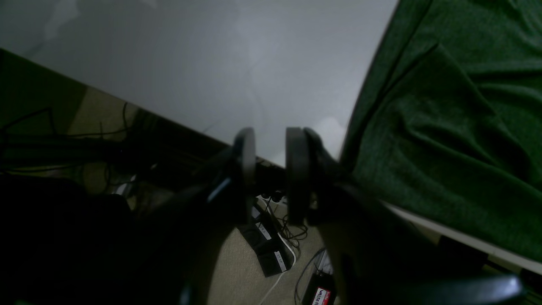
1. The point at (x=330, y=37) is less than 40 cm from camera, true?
Yes.
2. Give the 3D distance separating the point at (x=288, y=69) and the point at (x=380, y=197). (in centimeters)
12
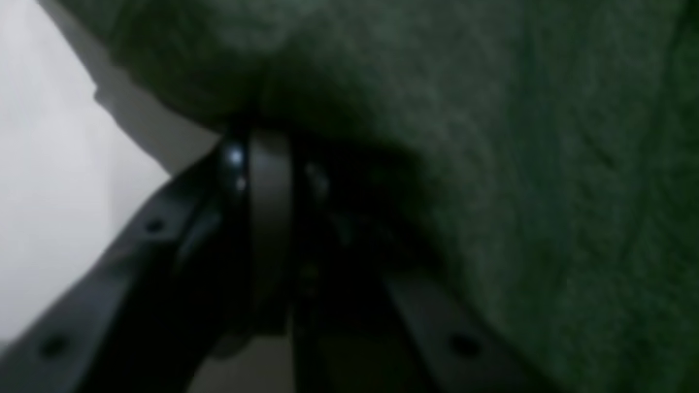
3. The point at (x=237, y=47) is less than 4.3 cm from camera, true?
No.
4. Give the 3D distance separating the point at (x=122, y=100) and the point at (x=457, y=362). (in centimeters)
9
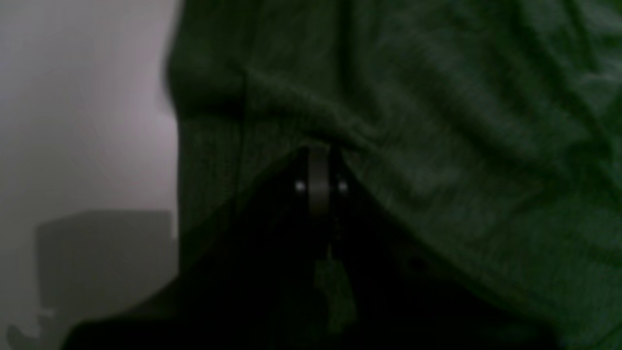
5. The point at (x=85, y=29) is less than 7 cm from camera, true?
No.
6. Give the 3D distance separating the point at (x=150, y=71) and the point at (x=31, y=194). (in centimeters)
6
